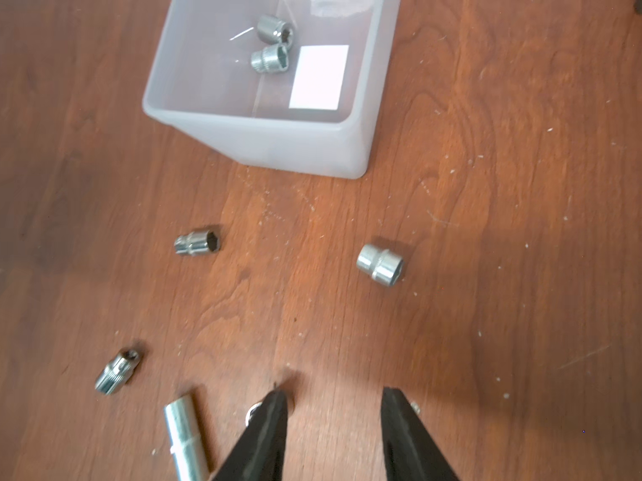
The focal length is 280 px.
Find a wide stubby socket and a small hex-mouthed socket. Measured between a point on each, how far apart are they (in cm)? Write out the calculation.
Wide stubby socket: pixel (380, 264), depth ≈ 15.5 cm
Small hex-mouthed socket: pixel (197, 242), depth ≈ 19.2 cm
Offset across the image ≈ 11.9 cm
Depth offset = 19.2 - 15.5 = 3.7 cm
Total distance = √(offset across the image² + depth offset²) = √(11.9² + 3.7²) = 12.5 cm
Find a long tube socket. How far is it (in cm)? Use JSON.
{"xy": [186, 442], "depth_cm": 17.1}
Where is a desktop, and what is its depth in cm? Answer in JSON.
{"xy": [558, 261], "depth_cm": 15.1}
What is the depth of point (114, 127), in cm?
25.1
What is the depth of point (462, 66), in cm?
17.9
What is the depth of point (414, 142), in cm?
17.9
